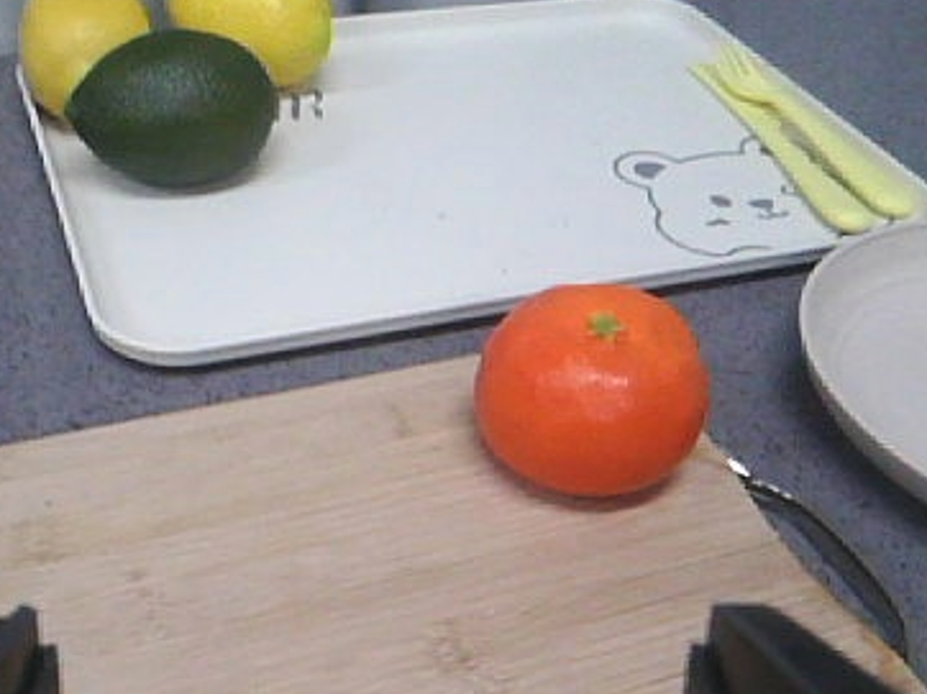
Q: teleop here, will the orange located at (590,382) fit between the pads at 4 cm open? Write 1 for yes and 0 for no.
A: 0
